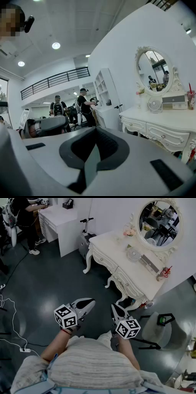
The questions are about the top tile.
Prompt: between point (59, 93) and point (112, 47) which is further from camera
Response: Point (59, 93)

Prompt: Next, the distance between point (59, 93) and point (80, 62). (in m)
Response: 2.87m

Prompt: Compute the depth of point (58, 86) in camera coordinates. (in m)
Response: 3.39m

